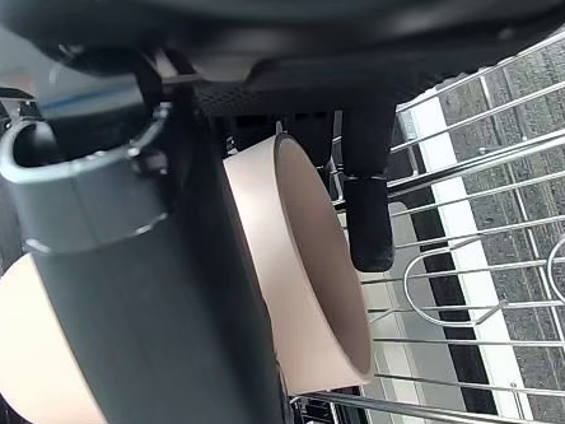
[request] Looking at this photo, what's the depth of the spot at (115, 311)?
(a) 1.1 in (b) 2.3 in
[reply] (b)
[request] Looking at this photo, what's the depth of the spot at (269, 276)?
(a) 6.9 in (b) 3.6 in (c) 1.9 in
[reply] (b)
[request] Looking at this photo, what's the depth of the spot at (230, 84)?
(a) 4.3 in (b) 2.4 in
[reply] (b)
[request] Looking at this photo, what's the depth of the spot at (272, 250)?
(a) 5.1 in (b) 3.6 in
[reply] (b)
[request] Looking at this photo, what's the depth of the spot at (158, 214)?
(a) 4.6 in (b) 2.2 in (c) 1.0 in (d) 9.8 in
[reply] (b)
